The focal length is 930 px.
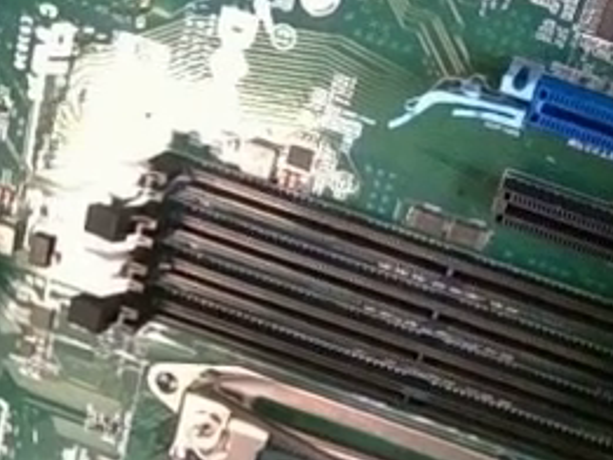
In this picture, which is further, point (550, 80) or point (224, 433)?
point (224, 433)

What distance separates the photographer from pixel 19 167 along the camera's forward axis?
21.4 centimetres

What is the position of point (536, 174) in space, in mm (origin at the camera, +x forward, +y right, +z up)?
(185, 47, 11)

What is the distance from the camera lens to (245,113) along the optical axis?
19.7 centimetres

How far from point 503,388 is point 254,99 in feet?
0.26

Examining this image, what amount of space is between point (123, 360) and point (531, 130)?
0.11 metres

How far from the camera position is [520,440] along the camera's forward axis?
0.640 feet

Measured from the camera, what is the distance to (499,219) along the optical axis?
179 millimetres

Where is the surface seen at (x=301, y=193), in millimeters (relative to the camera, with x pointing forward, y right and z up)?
(199, -1, 7)

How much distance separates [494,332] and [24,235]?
0.11 m

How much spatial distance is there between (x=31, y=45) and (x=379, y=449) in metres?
0.12

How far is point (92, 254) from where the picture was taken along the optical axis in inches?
7.66

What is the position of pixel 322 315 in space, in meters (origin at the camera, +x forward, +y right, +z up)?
(0.200, 0.004, -0.019)

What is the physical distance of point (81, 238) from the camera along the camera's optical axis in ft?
0.70

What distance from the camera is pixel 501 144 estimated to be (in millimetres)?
186

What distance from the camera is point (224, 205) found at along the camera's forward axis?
0.659 feet

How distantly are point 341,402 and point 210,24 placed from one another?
0.09 metres

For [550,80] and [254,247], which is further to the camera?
[254,247]

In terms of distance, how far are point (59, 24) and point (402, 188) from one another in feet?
0.26

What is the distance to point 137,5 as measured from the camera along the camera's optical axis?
19.8 cm
